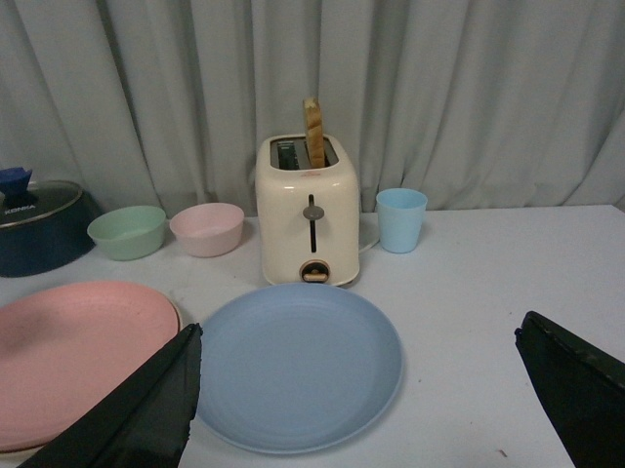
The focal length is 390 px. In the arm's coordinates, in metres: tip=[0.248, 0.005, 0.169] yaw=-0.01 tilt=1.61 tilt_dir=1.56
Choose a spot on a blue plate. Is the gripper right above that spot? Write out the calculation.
Blue plate: pixel (293, 361)
Spot straight below the gripper: below the picture
Error right in the picture: about -0.038 m
Error up in the picture: about 0.237 m
Picture right, in the arm's axes = (cos(yaw), sin(yaw)) = (cos(-0.01), sin(-0.01)) = (1.000, -0.010)
Picture up, in the arm's axes = (-sin(yaw), cos(yaw)) = (0.010, 1.000)
Move = error right * picture right + error up * picture up = -0.038 * (1.000, -0.010) + 0.237 * (0.010, 1.000) = (-0.036, 0.237) m
Goal = tip + move = (0.248, 0.005) + (-0.036, 0.237) = (0.212, 0.242) m
Length of the move = sqrt((-0.036)^2 + 0.237^2) = 0.240 m
Lined up (within 0.02 m)? 0.240 >= 0.02, so no
